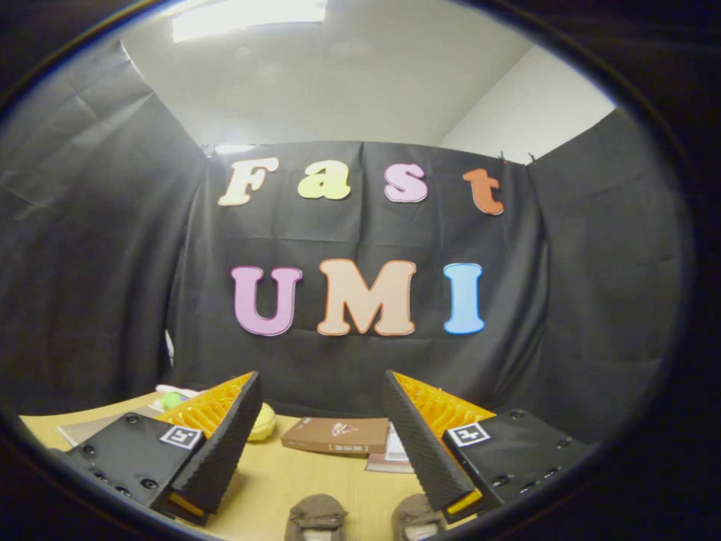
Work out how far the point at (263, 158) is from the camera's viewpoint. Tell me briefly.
Roughly 46.9 inches from the viewpoint.
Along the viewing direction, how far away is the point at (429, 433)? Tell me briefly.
The camera is 3.1 inches from the point at (429, 433).
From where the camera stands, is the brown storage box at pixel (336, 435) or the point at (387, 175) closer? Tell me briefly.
Looks like the brown storage box at pixel (336, 435).
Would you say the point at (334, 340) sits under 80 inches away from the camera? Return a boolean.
True
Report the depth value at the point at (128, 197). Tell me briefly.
About 23.8 inches from the camera.
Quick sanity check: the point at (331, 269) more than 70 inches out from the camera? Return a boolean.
False
